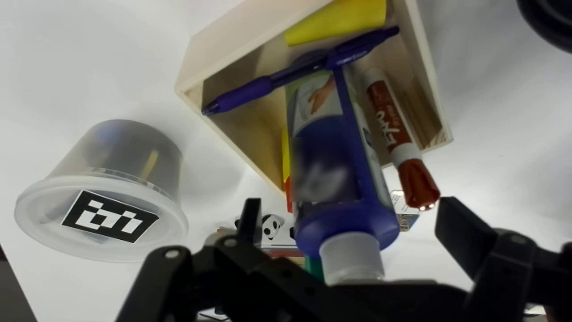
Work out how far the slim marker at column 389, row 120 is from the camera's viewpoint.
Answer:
Its depth is about 20.9 centimeters.
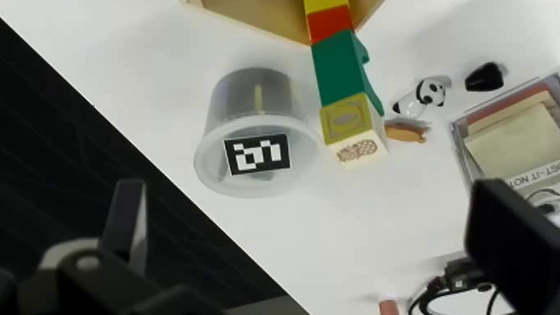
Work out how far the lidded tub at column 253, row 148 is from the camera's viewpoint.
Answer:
Its depth is about 53.9 centimeters.
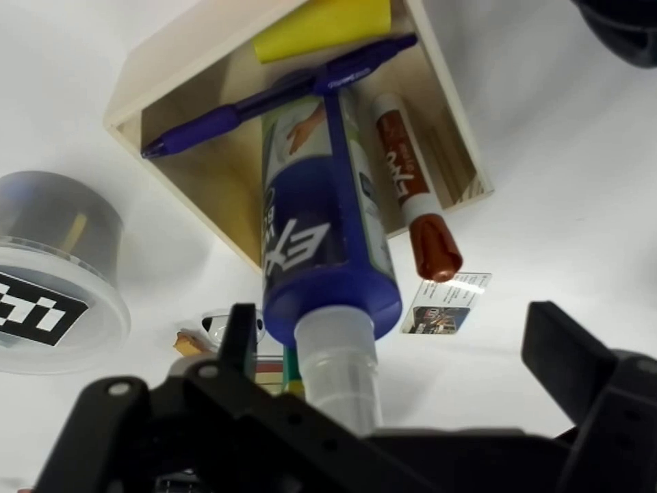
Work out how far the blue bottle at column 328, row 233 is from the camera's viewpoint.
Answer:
Its depth is about 17.8 centimeters.
